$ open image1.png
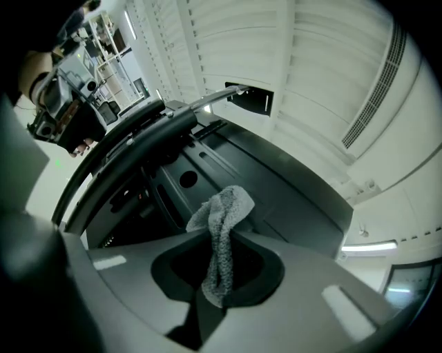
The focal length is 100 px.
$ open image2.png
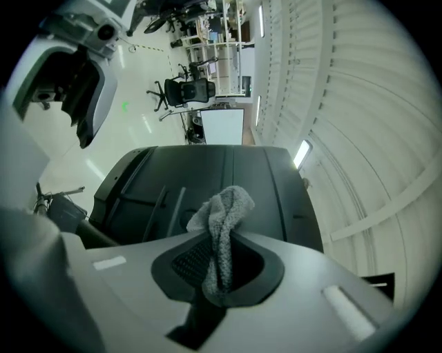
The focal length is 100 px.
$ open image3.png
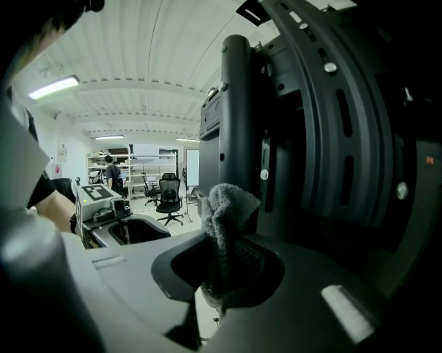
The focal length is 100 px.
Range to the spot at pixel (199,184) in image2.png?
about 264 mm
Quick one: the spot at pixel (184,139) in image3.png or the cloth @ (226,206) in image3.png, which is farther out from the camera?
the spot at pixel (184,139) in image3.png
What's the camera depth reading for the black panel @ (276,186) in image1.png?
about 224 mm
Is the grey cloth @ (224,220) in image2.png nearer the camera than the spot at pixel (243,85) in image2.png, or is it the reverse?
the grey cloth @ (224,220) in image2.png
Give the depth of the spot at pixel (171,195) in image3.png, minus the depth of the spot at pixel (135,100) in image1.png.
-624 mm
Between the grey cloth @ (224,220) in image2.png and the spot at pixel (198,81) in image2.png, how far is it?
about 2452 mm
